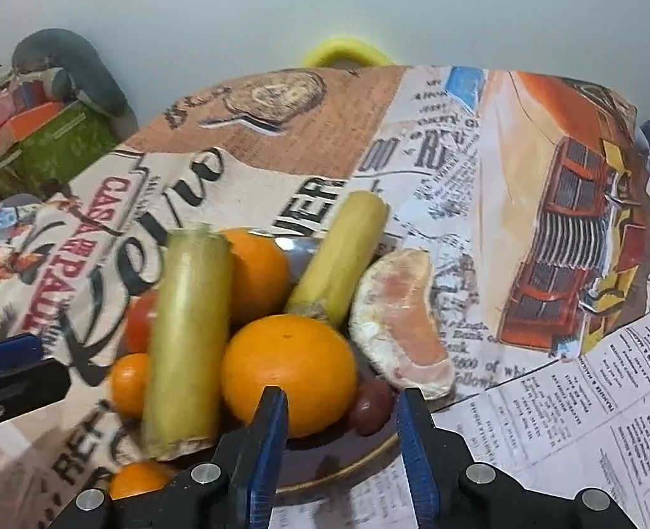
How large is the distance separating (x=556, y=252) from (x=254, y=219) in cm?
25.1

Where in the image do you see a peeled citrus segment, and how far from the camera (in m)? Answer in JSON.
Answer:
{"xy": [401, 323], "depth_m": 0.203}

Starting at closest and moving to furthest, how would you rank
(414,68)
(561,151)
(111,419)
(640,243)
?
(111,419)
(640,243)
(561,151)
(414,68)

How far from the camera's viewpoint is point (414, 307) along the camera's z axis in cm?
21.1

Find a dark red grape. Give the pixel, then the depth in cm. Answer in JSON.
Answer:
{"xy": [373, 407], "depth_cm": 16.9}

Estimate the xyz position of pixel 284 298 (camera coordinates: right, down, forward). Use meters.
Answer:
(-0.025, 0.020, 0.236)

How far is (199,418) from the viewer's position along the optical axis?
0.156 metres

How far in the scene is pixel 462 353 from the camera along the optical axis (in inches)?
8.04

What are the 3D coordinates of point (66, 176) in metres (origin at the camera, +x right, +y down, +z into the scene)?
(-0.971, -0.358, 1.217)

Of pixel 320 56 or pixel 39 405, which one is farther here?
pixel 320 56

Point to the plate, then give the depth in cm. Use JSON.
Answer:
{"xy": [344, 456], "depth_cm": 15.6}

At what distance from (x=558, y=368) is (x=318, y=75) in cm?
48.0

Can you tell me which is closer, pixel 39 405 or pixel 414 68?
pixel 39 405

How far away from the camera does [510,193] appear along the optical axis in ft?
0.941

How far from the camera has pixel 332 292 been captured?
0.711ft

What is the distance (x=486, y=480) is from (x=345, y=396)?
0.333ft

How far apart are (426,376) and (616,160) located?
32.9cm

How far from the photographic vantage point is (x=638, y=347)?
17.5cm

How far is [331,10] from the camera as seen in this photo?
40.45 inches

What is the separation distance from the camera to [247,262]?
21.9 centimetres
